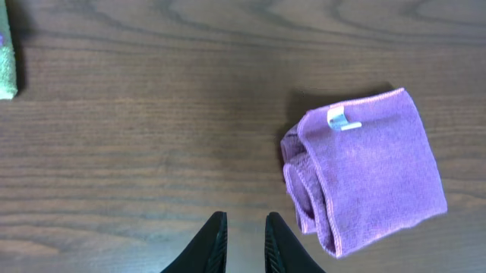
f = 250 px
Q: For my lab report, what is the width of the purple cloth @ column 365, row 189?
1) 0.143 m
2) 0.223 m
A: 1
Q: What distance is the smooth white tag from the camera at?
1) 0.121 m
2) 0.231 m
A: 2
